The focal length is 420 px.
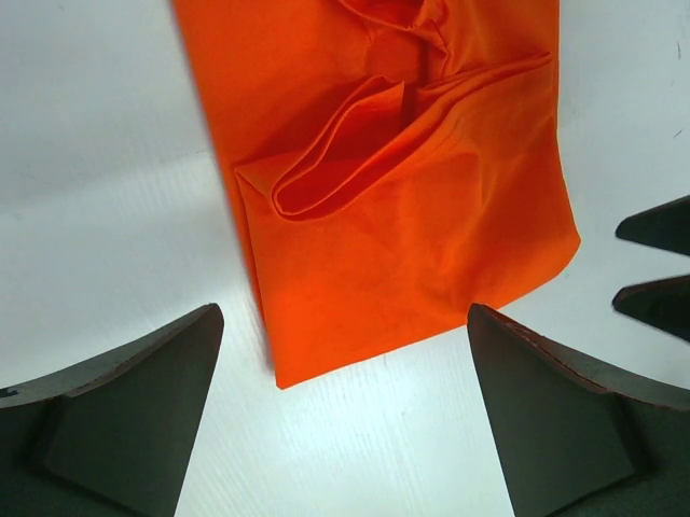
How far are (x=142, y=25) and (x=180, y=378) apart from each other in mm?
170

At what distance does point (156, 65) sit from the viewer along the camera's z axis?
20.0 centimetres

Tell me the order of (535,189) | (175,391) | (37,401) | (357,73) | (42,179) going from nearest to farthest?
(37,401)
(175,391)
(42,179)
(357,73)
(535,189)

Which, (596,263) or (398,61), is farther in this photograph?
(596,263)

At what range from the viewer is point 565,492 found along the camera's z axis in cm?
8.3

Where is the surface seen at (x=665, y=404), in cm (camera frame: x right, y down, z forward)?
(5.1, 2.0, 6.5)

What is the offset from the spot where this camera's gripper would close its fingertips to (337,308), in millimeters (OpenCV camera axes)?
(2, 5, 115)

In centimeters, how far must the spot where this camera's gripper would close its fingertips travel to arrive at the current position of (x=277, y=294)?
10.7

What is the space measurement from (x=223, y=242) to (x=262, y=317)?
5.3cm

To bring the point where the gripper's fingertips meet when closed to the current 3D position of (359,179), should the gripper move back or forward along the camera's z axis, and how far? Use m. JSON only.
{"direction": "forward", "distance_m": 0.065}

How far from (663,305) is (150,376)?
194 millimetres

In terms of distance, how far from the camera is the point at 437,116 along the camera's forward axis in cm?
22.5

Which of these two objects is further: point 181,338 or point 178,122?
point 178,122

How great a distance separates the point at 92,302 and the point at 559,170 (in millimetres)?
311

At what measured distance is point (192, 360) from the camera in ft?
0.40

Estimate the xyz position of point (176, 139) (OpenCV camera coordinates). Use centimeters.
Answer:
(-8.1, -6.8, 21.4)

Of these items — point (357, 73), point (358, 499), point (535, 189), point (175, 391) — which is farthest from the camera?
point (358, 499)

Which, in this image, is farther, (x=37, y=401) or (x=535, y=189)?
(x=535, y=189)

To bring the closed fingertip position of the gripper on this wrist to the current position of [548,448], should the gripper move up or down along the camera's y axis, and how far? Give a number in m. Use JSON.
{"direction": "down", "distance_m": 0.021}

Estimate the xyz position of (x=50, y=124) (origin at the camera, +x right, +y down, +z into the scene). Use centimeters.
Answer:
(-13.0, -6.8, 19.2)

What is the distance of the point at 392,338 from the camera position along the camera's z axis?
0.28 metres

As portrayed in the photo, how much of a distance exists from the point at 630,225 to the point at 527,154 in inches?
3.89

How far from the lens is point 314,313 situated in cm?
26.1

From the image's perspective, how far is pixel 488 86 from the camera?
10.00 inches

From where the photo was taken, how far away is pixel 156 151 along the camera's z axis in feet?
0.70

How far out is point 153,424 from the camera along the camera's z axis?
0.10 metres

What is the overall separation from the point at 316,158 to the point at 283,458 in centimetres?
21.2
